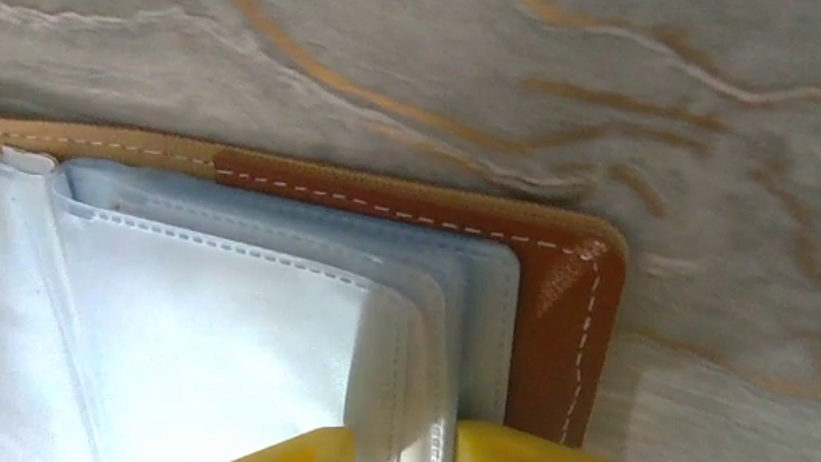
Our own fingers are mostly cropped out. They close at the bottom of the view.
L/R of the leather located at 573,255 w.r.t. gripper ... Right
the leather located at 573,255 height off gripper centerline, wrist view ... Up 3 centimeters
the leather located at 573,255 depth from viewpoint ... 8 centimeters
